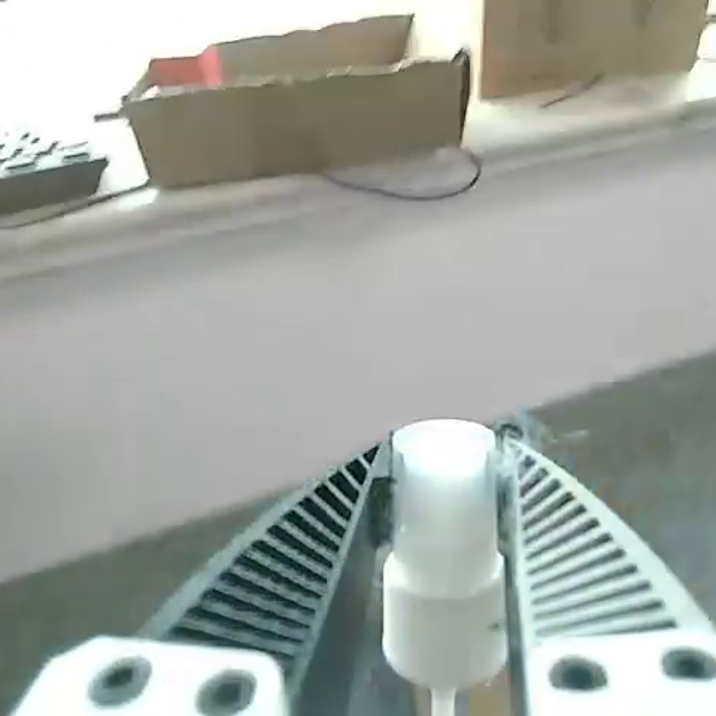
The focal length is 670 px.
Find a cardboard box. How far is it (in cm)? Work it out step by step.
Location: (337, 96)
Endpoints: (133, 129), (467, 74)
Span in the image = sqrt((467 - 133)^2 + (129 - 74)^2) = 338 px
Actual span: about 18.4 cm
Distance = focal length * actual span / span in the image = 670 * 18.4 / 338 = 36.5 cm
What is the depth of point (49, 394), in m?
0.447
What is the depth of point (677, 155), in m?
0.545
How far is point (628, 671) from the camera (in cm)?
7.3
